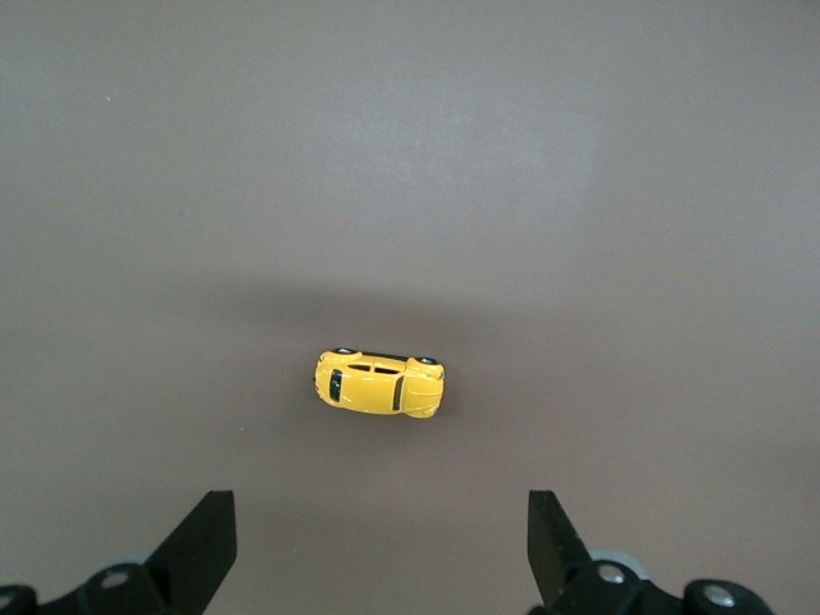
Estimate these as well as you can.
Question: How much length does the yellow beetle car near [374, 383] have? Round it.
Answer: roughly 10 cm

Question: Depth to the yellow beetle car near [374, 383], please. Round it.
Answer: roughly 38 cm

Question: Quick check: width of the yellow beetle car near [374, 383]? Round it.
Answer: roughly 5 cm

